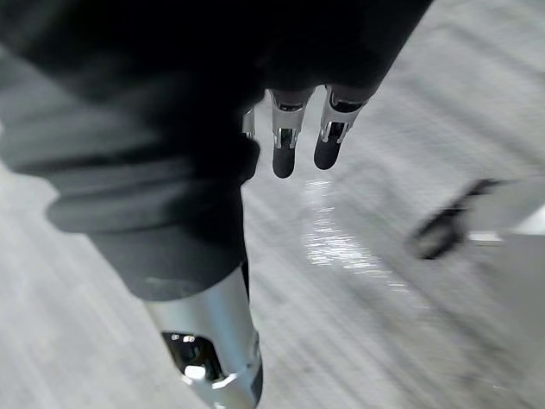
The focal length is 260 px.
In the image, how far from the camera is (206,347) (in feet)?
0.29

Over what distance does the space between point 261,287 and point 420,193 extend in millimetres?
433

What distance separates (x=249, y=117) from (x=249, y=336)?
86 millimetres

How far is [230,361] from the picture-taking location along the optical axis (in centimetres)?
9.5

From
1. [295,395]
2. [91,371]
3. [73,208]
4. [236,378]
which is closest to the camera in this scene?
[73,208]

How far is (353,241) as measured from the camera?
61.3 centimetres

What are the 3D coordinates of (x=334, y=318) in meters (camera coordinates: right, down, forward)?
(0.142, 0.264, 0.595)

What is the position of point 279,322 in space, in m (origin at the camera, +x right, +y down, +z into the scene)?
(0.018, 0.284, 0.618)

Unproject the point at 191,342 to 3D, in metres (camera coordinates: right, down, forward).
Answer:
(-0.027, 0.046, 0.085)

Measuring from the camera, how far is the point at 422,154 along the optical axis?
2.063 feet

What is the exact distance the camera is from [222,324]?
0.288ft

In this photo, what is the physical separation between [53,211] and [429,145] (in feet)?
2.38

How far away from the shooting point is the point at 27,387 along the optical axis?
2.852ft

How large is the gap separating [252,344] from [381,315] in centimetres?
56.8

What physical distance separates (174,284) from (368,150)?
645mm

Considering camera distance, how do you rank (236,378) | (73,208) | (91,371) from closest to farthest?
(73,208), (236,378), (91,371)

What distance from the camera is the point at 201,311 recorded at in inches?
3.24

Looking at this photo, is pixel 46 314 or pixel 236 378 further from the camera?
pixel 46 314

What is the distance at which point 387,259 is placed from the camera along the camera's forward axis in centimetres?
58.6

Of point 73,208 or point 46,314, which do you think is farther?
point 46,314

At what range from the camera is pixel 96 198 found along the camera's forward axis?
6.1 cm

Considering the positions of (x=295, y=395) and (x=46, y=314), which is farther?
(x=46, y=314)

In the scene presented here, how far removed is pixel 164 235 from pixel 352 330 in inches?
24.60
